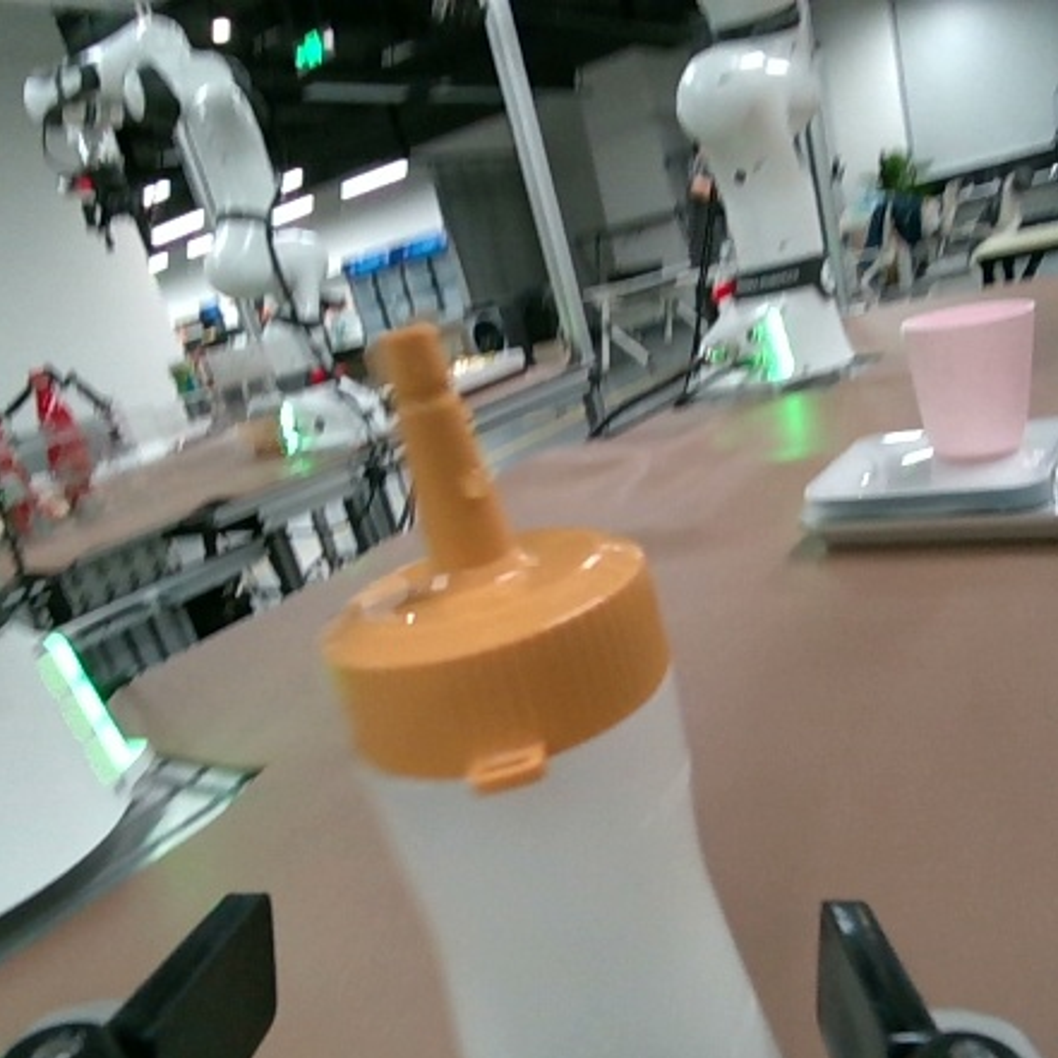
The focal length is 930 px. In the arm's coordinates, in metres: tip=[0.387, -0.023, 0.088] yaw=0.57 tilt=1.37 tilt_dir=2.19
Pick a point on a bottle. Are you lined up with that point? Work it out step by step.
Bottle: pixel (562, 840)
Going straight down, the gripper lands at: (553, 917)
Offset right in the picture ≈ 0.010 m
Offset up in the picture ≈ -0.021 m (measured parallel to the ground, though from here the point appears above the landing spot)
Picture right, in the arm's axes = (cos(yaw), sin(yaw)) = (cos(0.57), sin(0.57)) = (0.842, 0.540)
Picture up, in the arm's axes = (-sin(yaw), cos(yaw)) = (-0.540, 0.842)
Move = offset right × picture right + offset up × picture up = 0.010 × (0.842, 0.540) + (-0.021) × (-0.540, 0.842) = (0.020, -0.012) m
New position = tip + move = (0.387, -0.023) + (0.020, -0.012) = (0.407, -0.035) m
Length of the move = √(0.020² + (-0.012)²) = 0.023 m
Lined up (within 0.02 m)? 0.023 ≥ 0.02, so no
